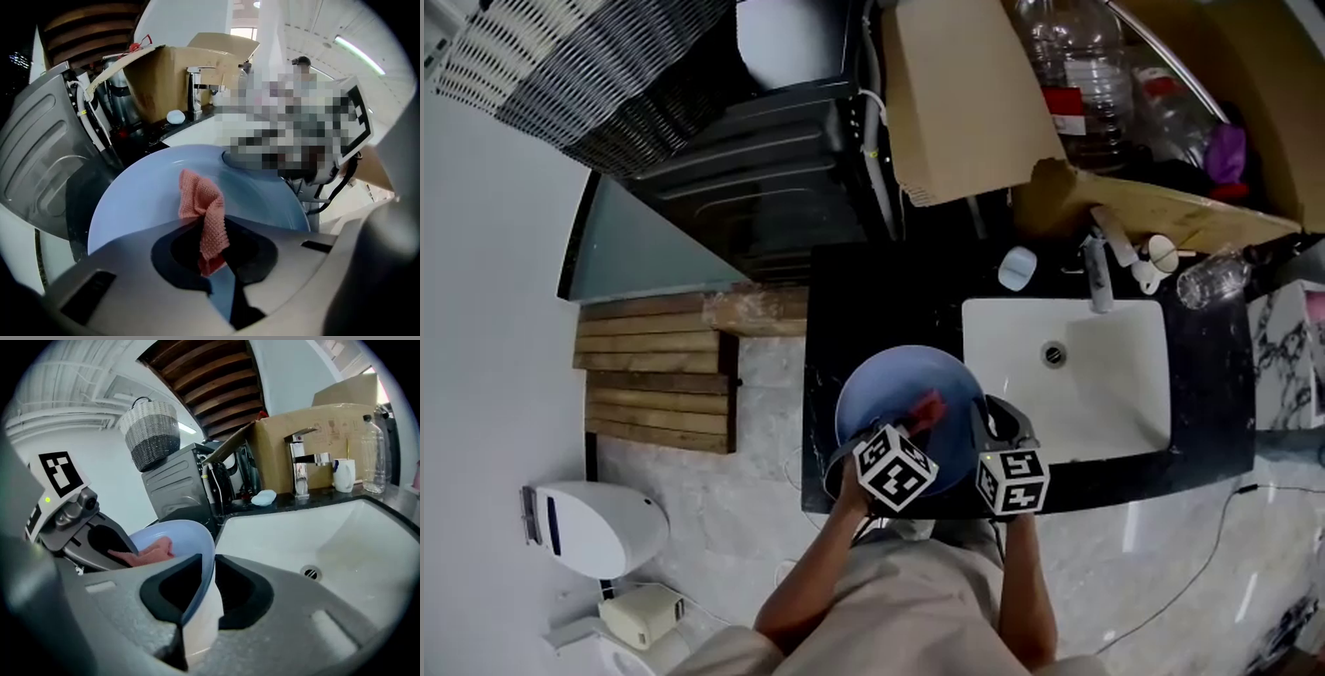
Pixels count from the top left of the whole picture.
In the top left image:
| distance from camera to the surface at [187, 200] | 10cm. |
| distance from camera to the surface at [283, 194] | 12cm. |
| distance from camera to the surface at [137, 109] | 53cm. |
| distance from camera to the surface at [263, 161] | 11cm. |
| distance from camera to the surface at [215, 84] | 40cm. |
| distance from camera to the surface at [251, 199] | 15cm. |
